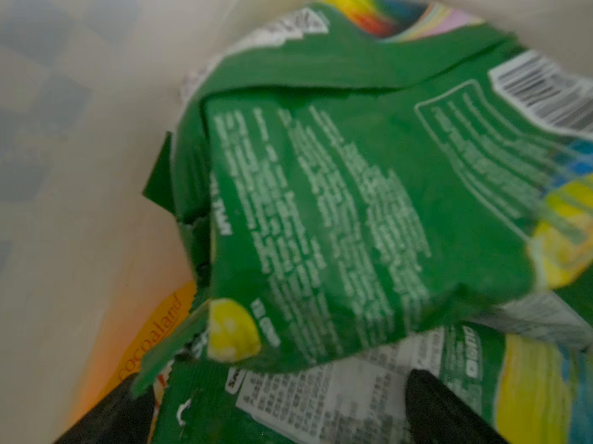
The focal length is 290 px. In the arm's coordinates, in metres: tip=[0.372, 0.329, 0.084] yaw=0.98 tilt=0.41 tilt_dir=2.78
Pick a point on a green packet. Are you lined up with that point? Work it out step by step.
Green packet: at (580, 409)
Where the gripper would land: (276, 380)
Gap right in the picture ≈ 0.096 m
Gap up in the picture ≈ -0.004 m
Picture right, in the arm's axes = (cos(yaw), sin(yaw)) = (cos(0.98), sin(0.98)) = (0.557, 0.830)
Picture up, in the arm's axes = (-sin(yaw), cos(yaw)) = (-0.830, 0.557)
Move = gap right · picture right + gap up · picture up = 0.096 · (0.557, 0.830) + (-0.004) · (-0.830, 0.557) = (0.057, 0.077) m
Target = tip + move = (0.372, 0.329) + (0.057, 0.077) = (0.429, 0.406) m
Distance to move = √(0.057² + 0.077²) = 0.096 m
Lined up (within 0.02 m)? 0.096 ≥ 0.02, so no
